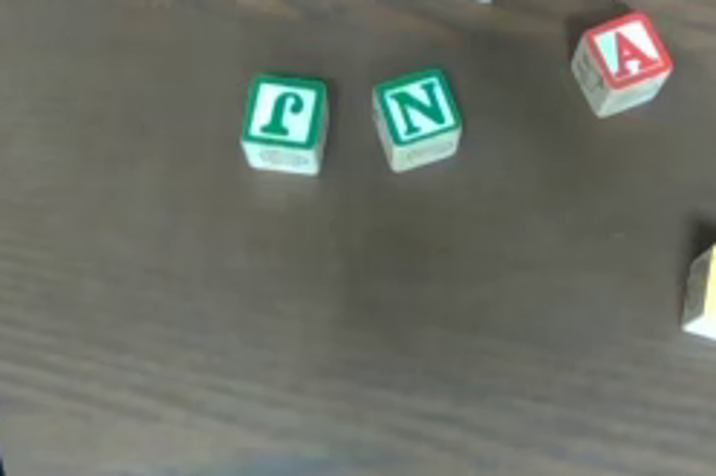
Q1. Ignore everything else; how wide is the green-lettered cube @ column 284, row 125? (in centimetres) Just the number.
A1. 3.1

